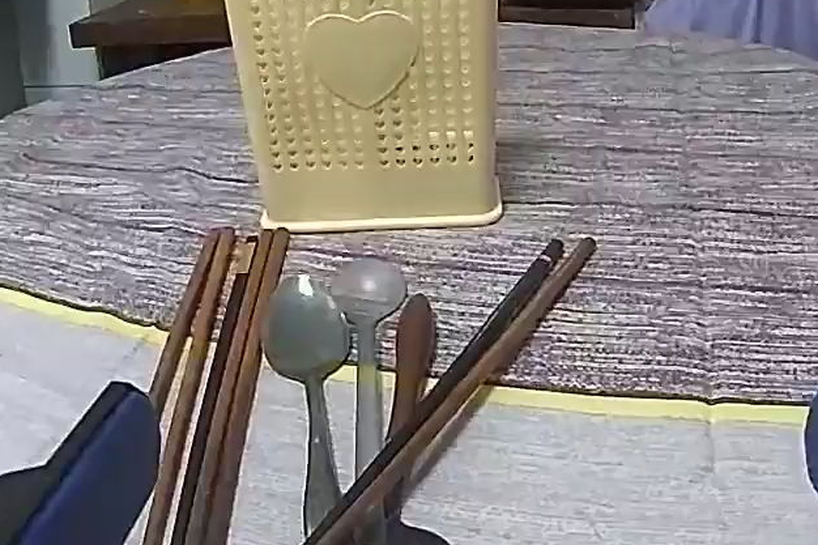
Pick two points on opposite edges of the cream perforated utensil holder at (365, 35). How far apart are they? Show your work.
Real span: about 13.1 cm
Edges: (239, 81), (495, 72)
Span in the image = sqrt((495 - 239)^2 + (81 - 72)^2) = 256 px
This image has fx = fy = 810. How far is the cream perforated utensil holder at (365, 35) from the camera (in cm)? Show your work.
Distance = focal length * real span / span in the image = 810 * 13.1 / 256 = 41.4 cm
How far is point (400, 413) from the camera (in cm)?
28.1
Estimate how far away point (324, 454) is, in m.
0.267
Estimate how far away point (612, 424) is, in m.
0.280
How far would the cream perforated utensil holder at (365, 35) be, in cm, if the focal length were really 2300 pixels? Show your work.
Distance = focal length * real span / span in the image = 2300 * 13.1 / 256 = 117.7 cm
